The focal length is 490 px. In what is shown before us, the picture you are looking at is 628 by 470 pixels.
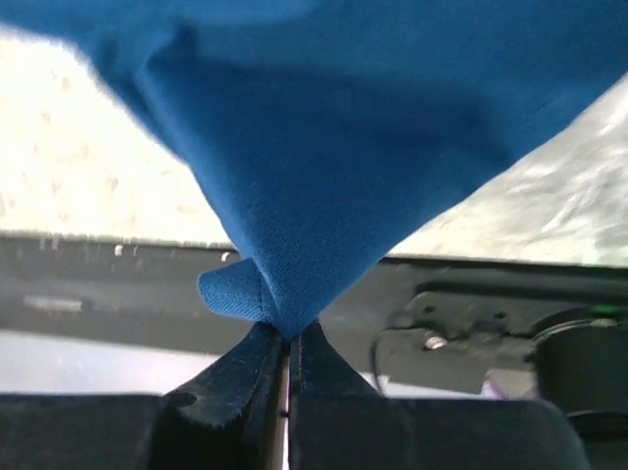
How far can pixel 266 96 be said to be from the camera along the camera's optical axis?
201 millimetres

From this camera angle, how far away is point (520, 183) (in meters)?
0.23

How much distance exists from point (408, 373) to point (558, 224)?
0.16 metres

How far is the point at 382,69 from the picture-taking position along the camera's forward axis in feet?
0.66

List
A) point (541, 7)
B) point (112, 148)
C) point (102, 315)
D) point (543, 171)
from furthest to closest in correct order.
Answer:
point (102, 315)
point (112, 148)
point (543, 171)
point (541, 7)

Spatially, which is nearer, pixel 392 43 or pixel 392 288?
pixel 392 43

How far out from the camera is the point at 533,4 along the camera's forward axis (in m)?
0.17

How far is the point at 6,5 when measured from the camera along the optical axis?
215mm

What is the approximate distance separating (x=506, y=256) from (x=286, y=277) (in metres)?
0.16

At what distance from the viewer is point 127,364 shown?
17.09 inches

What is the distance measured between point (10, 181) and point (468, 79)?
0.911 feet

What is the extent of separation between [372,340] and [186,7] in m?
0.23

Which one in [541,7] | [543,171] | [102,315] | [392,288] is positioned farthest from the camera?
[102,315]

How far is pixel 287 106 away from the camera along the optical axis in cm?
19.8

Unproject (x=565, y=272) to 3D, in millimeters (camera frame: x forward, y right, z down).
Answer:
(257, 134, 20)

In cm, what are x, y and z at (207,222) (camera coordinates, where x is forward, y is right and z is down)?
(29.0, -6.4, -0.8)

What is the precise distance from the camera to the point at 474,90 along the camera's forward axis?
0.20 m

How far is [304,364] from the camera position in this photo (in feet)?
0.30

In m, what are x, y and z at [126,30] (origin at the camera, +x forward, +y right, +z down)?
(0.212, -0.082, -0.089)

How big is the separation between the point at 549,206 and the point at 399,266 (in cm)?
8.5

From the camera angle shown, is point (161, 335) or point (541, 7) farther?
point (161, 335)

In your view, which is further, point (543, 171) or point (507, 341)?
point (507, 341)

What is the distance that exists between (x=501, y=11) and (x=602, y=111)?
6.0cm
